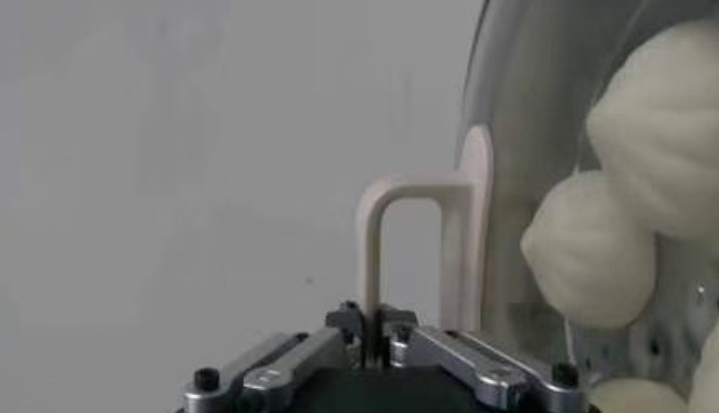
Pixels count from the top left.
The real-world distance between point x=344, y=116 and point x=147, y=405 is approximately 34 cm.
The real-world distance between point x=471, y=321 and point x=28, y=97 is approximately 45 cm.
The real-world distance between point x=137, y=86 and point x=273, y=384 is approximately 39 cm.
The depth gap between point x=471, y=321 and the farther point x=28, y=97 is 23 cm.
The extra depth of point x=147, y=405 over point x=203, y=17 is 7 cm.
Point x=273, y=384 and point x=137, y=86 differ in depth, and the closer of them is point x=273, y=384.
